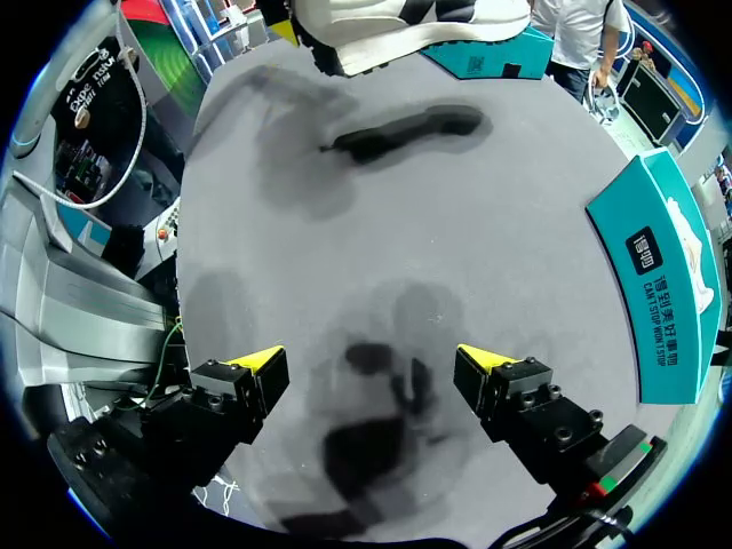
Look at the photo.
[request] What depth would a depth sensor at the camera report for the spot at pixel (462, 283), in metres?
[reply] 0.251 meters
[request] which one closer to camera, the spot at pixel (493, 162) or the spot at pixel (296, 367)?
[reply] the spot at pixel (296, 367)
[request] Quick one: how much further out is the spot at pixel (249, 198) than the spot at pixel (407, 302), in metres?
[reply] 0.065 meters
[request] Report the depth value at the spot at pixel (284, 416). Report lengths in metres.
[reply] 0.218 meters
